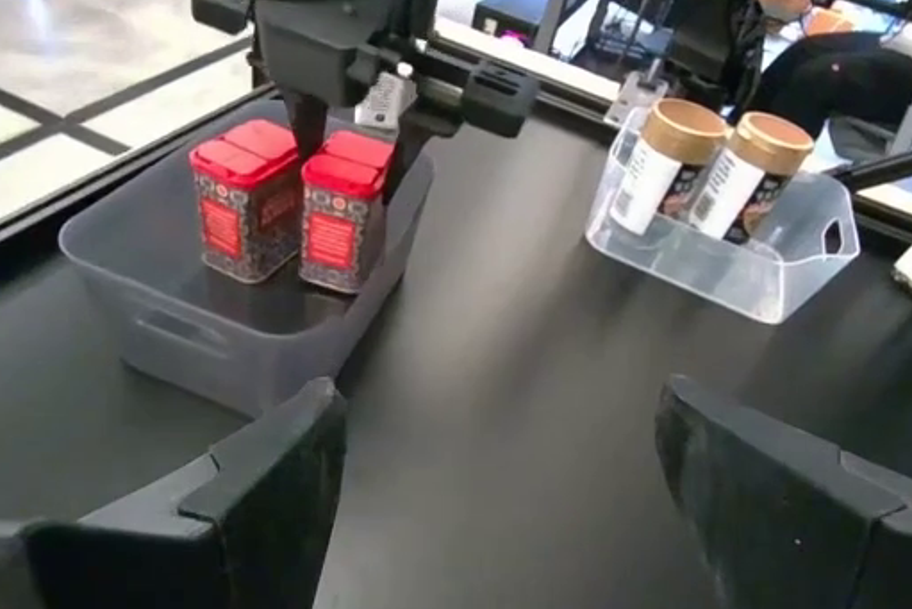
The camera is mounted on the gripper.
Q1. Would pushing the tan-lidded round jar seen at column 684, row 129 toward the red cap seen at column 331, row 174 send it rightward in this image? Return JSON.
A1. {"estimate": "no"}

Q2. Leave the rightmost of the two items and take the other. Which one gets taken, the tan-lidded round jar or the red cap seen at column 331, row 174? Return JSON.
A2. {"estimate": "the red cap"}

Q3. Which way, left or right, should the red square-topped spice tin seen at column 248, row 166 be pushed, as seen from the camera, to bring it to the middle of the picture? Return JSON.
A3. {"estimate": "right"}

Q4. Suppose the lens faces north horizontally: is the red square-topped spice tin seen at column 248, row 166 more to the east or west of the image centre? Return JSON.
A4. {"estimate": "west"}

